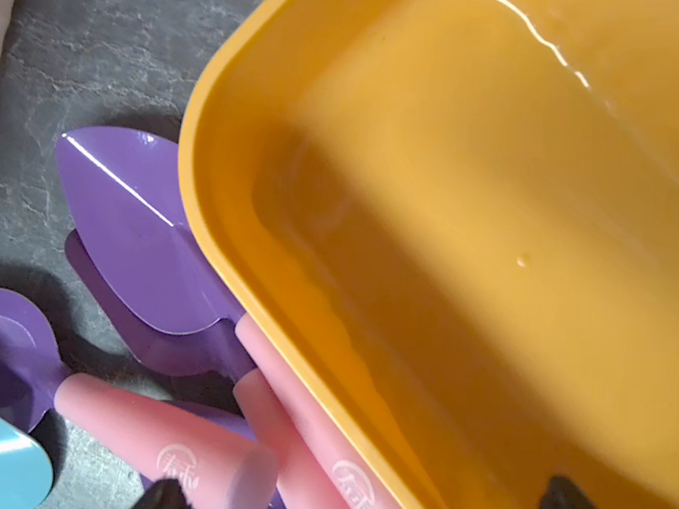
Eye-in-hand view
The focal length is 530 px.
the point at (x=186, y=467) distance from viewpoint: 188 millimetres.
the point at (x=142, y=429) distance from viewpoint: 202 millimetres.
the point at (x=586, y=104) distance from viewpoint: 219 millimetres.
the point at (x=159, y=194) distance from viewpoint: 235 millimetres.
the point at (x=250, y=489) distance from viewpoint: 183 millimetres.
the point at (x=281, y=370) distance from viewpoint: 207 millimetres.
